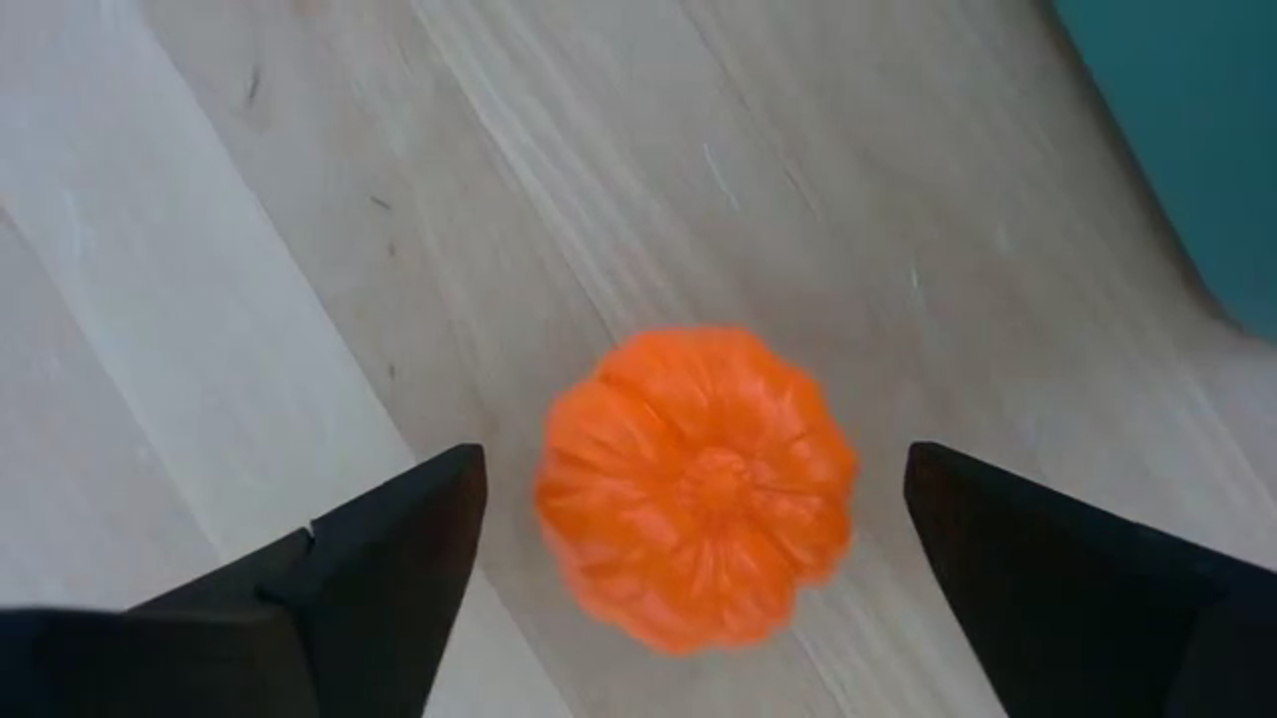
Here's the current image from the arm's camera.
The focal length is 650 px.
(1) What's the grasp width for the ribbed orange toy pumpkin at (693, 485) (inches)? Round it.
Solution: About 2 inches, judging by the image.
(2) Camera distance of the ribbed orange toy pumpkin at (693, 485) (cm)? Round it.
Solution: I'd say 9 centimetres.
